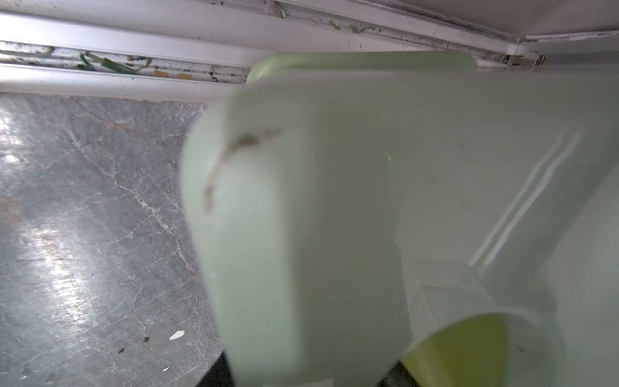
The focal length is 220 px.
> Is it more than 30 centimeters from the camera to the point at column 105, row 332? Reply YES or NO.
NO
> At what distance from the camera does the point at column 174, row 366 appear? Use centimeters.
16.4 centimeters
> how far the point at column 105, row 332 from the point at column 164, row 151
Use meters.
0.118 meters
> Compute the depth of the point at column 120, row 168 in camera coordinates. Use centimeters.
10.4 centimeters
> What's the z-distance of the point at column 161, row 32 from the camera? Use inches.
3.9 inches
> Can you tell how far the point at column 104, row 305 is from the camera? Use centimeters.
12.7 centimeters
